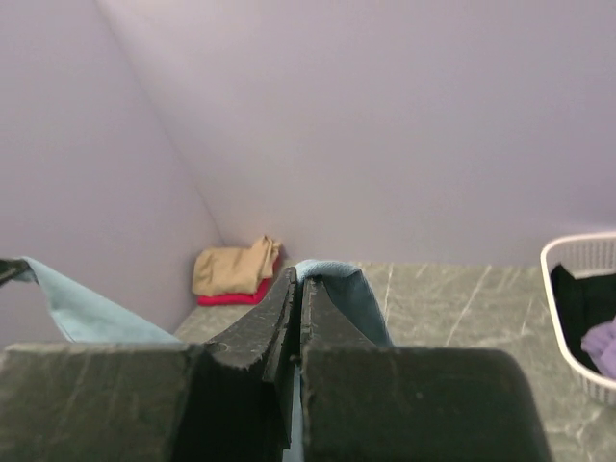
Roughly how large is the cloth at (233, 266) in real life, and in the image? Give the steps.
Actual size: about 24.5 cm
Edges: (195, 269), (274, 263)
Size in the image = sqrt((274 - 195)^2 + (269 - 263)^2) = 79 px
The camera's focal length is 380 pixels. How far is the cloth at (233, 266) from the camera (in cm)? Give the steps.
Distance from the camera = focal length * actual size / size in the image = 380 * 24.5 / 79 = 117.8 cm
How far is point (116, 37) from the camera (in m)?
0.968
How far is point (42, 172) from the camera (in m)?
0.809
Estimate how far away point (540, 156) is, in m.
0.719
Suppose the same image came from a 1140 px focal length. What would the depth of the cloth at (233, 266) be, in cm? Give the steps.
Distance from the camera = focal length * actual size / size in the image = 1140 * 24.5 / 79 = 353.5 cm
